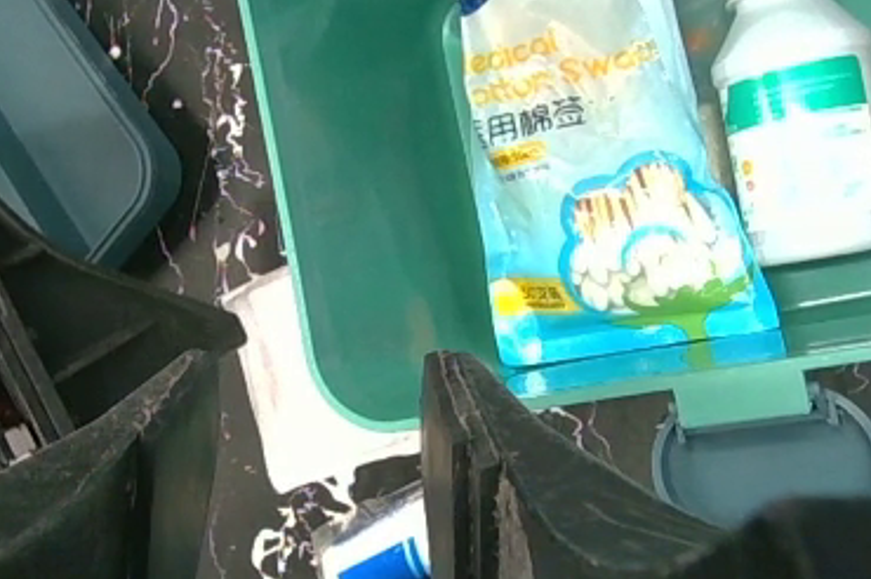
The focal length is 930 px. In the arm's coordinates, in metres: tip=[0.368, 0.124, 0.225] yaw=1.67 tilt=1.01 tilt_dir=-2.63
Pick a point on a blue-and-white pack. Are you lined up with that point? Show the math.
Blue-and-white pack: at (615, 243)
Spot straight below the gripper: (622, 318)
Gap right in the image ≈ 0.000 m
Gap up in the image ≈ 0.024 m
Image right, in the arm's axes = (cos(yaw), sin(yaw)) = (cos(1.67), sin(1.67)) = (-0.099, 0.995)
Image up, in the arm's axes = (-sin(yaw), cos(yaw)) = (-0.995, -0.099)
Move = gap right · image right + gap up · image up = 0.000 · (-0.099, 0.995) + 0.024 · (-0.995, -0.099) = (-0.024, -0.002) m
Goal = tip + move = (0.368, 0.124) + (-0.024, -0.002) = (0.344, 0.122) m
Length of the move = √((-0.024)² + (-0.002)²) = 0.024 m
Lined up (within 0.02 m)? 0.024 ≥ 0.02, so no
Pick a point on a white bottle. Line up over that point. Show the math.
White bottle: at (794, 71)
Spot straight below the gripper: (622, 318)
Gap right in the image ≈ 0.052 m
Gap up in the image ≈ 0.072 m
Image right, in the arm's axes = (cos(yaw), sin(yaw)) = (cos(1.67), sin(1.67)) = (-0.099, 0.995)
Image up, in the arm's axes = (-sin(yaw), cos(yaw)) = (-0.995, -0.099)
Move = gap right · image right + gap up · image up = 0.052 · (-0.099, 0.995) + 0.072 · (-0.995, -0.099) = (-0.077, 0.045) m
Goal = tip + move = (0.368, 0.124) + (-0.077, 0.045) = (0.291, 0.169) m
Length of the move = √((-0.077)² + 0.045²) = 0.089 m
Already lined up (within 0.02 m)? 0.089 ≥ 0.02, so no
